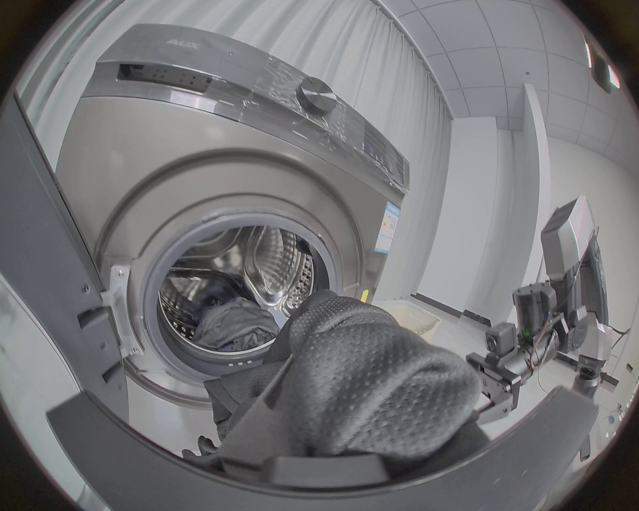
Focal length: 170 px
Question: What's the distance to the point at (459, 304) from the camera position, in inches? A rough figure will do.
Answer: ~76 inches

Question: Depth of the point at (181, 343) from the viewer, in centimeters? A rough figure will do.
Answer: ~24 centimeters

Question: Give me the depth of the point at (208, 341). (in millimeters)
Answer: ~315 millimeters

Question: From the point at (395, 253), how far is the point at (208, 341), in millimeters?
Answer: ~1610 millimeters

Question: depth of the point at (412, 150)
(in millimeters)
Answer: ~1306 millimeters

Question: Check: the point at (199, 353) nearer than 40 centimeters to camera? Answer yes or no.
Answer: yes

